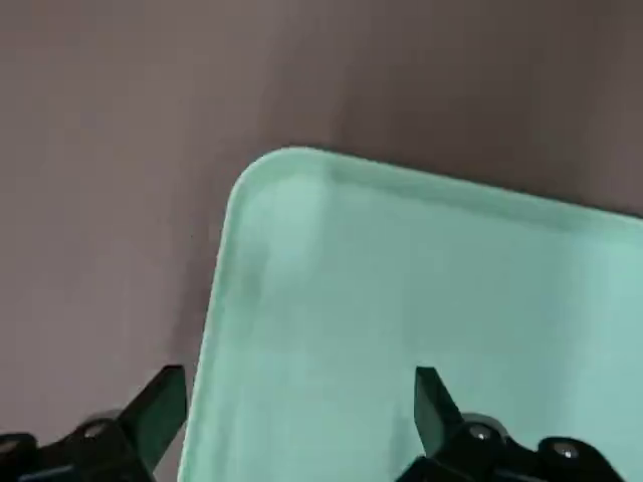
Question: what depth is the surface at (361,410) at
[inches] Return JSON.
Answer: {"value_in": 7.9}

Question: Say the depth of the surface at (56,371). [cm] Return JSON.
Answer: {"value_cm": 20.0}

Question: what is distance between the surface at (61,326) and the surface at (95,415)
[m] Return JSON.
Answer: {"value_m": 0.049}

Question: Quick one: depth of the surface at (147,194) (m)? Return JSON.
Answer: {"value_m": 0.195}

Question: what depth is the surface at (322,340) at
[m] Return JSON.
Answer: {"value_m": 0.199}

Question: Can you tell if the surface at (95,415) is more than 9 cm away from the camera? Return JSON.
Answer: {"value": true}

